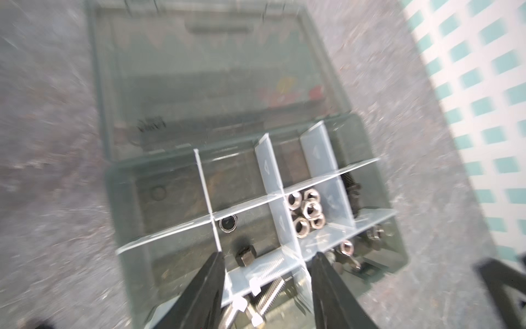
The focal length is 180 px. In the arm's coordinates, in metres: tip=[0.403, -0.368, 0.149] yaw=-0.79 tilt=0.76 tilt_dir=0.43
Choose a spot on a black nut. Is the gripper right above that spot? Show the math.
Black nut: pixel (245, 257)
Going straight down, the gripper lands at: (230, 233)
Gap right in the picture ≈ 0.017 m
Gap up in the picture ≈ -0.024 m
Picture right, in the arm's axes = (cos(yaw), sin(yaw)) = (cos(-0.79), sin(-0.79)) = (0.704, -0.710)
Picture up, in the arm's axes = (-sin(yaw), cos(yaw)) = (0.710, 0.704)
Move = gap right × picture right + gap up × picture up = 0.017 × (0.704, -0.710) + (-0.024) × (0.710, 0.704) = (-0.005, -0.029) m
Target = tip + move = (0.403, -0.368) + (-0.005, -0.029) = (0.398, -0.397) m
Length of the move = √((-0.005)² + (-0.029)²) = 0.029 m
Lined up (within 0.02 m)? 0.029 ≥ 0.02, so no
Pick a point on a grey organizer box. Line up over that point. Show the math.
Grey organizer box: pixel (229, 126)
Going straight down, the gripper lands at: (230, 233)
Gap right in the picture ≈ -0.005 m
Gap up in the picture ≈ 0.124 m
Picture right, in the arm's axes = (cos(yaw), sin(yaw)) = (cos(-0.79), sin(-0.79)) = (0.704, -0.710)
Picture up, in the arm's axes = (-sin(yaw), cos(yaw)) = (0.710, 0.704)
Move = gap right × picture right + gap up × picture up = -0.005 × (0.704, -0.710) + 0.124 × (0.710, 0.704) = (0.085, 0.091) m
Target = tip + move = (0.403, -0.368) + (0.085, 0.091) = (0.488, -0.277) m
Length of the move = √(0.085² + 0.091²) = 0.125 m
Lined up already (within 0.02 m)? 0.125 ≥ 0.02, so no
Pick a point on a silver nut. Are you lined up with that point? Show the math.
Silver nut: pixel (302, 226)
Going straight down, the gripper lands at: (230, 233)
Gap right in the picture ≈ 0.096 m
Gap up in the picture ≈ 0.002 m
Picture right, in the arm's axes = (cos(yaw), sin(yaw)) = (cos(-0.79), sin(-0.79)) = (0.704, -0.710)
Picture up, in the arm's axes = (-sin(yaw), cos(yaw)) = (0.710, 0.704)
Move = gap right × picture right + gap up × picture up = 0.096 × (0.704, -0.710) + 0.002 × (0.710, 0.704) = (0.069, -0.067) m
Target = tip + move = (0.403, -0.368) + (0.069, -0.067) = (0.472, -0.435) m
Length of the move = √(0.069² + (-0.067)²) = 0.096 m
Lined up (within 0.02 m)? 0.096 ≥ 0.02, so no
